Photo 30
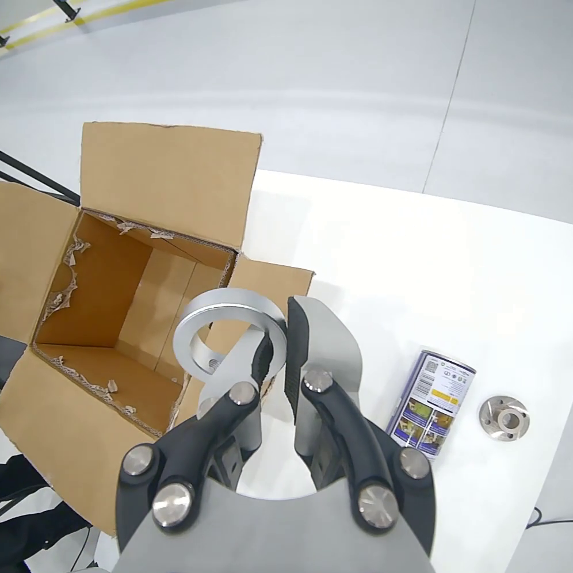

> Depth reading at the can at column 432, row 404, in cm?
32.1 centimeters
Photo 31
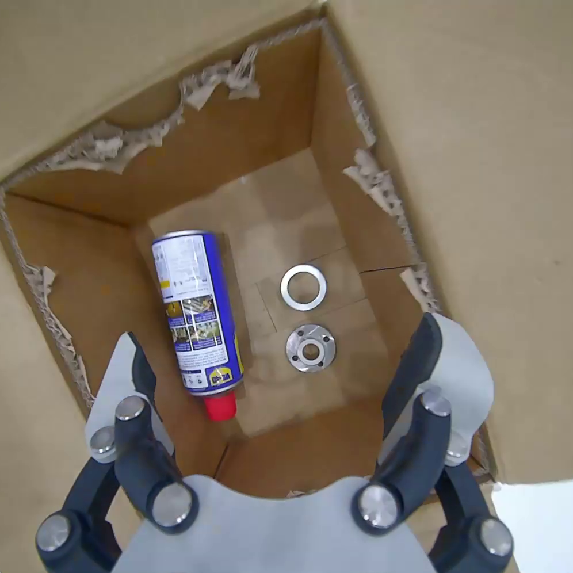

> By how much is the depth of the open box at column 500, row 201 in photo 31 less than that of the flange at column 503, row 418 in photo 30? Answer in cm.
20.5 centimeters
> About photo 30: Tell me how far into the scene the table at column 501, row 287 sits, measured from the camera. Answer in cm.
37.1 centimeters
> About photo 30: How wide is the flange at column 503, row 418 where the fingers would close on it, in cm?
5.9 centimeters
